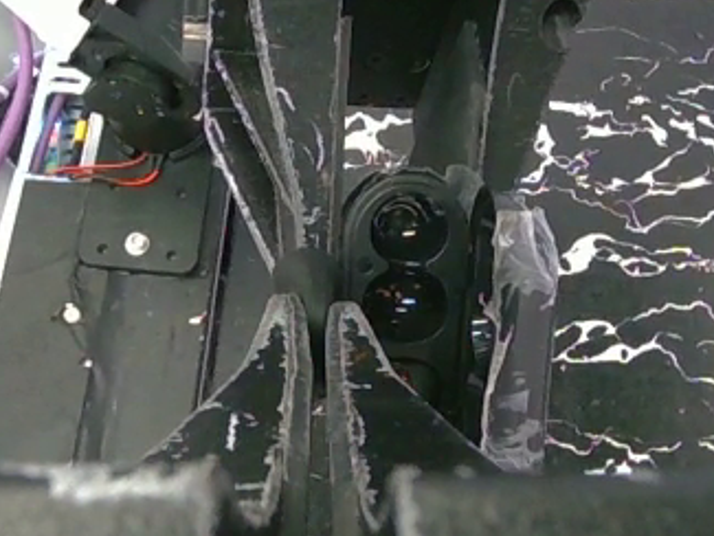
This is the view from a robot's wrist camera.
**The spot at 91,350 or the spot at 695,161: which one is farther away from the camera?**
I think the spot at 695,161.

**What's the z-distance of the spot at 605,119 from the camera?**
The camera is 558mm from the spot at 605,119.

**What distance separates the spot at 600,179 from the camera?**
Close to 545mm.

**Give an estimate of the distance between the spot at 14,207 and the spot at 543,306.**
My estimate is 430mm.

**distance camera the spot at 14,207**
Roughly 506mm.

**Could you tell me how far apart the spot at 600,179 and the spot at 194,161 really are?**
~254mm

